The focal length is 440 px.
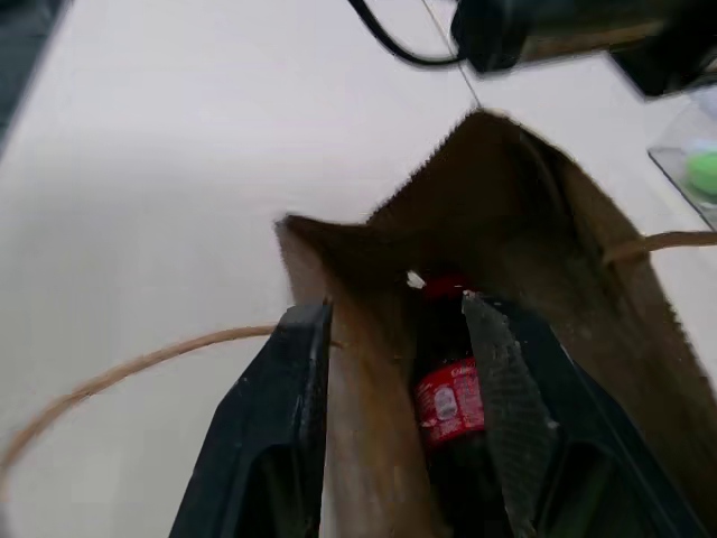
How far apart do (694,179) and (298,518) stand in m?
0.50

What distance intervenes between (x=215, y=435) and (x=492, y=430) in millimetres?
48

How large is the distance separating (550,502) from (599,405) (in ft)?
0.05

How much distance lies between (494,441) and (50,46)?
0.42 metres

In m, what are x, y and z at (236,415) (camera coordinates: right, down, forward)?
(-0.017, 0.021, 0.063)

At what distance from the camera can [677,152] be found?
0.43m

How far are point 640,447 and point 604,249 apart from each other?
11.0cm

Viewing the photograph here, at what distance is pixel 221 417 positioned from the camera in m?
0.06

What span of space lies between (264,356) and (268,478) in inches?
0.76

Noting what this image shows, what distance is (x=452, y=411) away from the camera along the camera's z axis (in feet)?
0.56

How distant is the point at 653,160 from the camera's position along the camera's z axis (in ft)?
1.51

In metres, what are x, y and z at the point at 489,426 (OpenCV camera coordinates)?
(0.025, 0.030, 0.082)

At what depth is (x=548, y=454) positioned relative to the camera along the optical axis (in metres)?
0.06

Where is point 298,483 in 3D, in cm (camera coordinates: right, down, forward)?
(-0.8, 3.0, 6.2)

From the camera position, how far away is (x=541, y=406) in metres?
0.06

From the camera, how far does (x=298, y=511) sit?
0.07 meters

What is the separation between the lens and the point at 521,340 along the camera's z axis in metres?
0.07

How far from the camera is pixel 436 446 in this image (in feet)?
0.56
